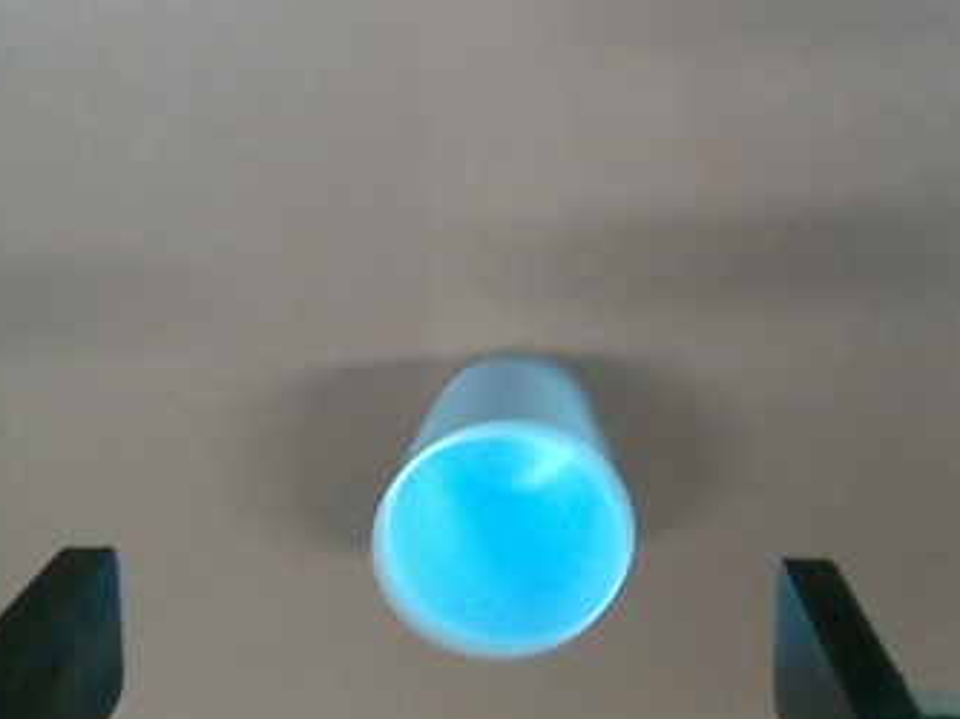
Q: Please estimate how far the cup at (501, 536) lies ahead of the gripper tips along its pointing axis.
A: roughly 22.9 cm
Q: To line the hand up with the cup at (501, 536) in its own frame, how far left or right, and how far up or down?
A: 0.3 cm to the right, then 8.0 cm down
